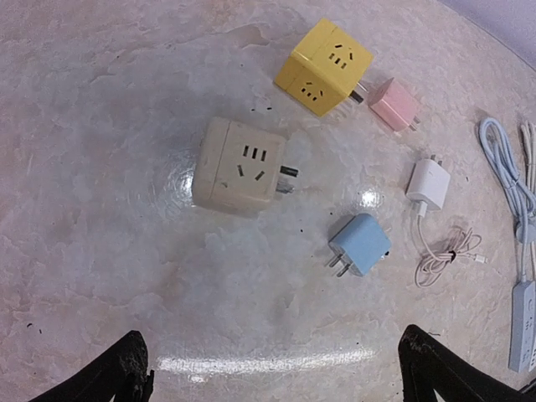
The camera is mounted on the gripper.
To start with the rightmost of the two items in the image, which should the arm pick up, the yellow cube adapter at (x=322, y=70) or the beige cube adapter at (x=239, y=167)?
The yellow cube adapter.
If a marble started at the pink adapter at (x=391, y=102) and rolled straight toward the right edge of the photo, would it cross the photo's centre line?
No.
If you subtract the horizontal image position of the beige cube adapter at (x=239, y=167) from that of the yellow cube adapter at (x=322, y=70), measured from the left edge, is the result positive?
Yes.
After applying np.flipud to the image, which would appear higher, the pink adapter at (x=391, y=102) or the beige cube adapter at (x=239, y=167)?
The beige cube adapter.
